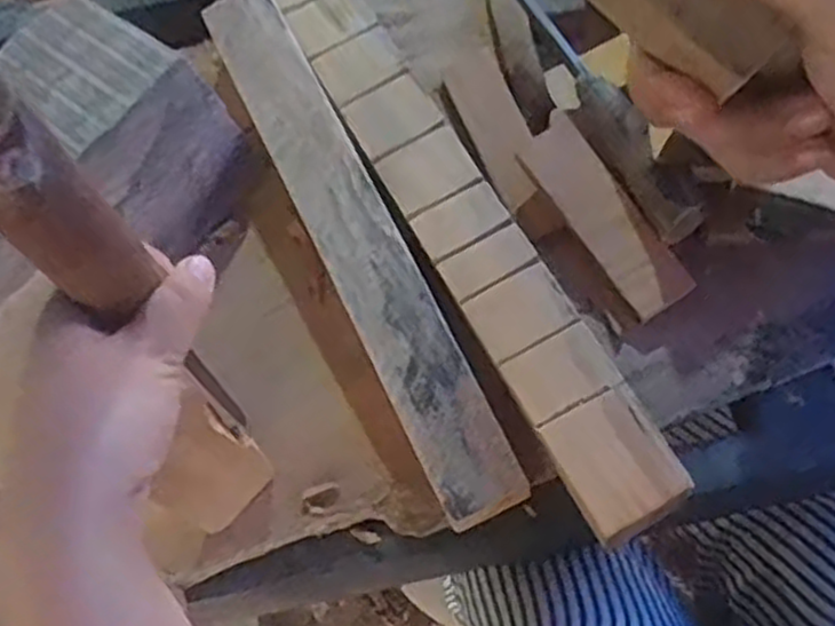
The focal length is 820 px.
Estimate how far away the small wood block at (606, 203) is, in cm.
52.2
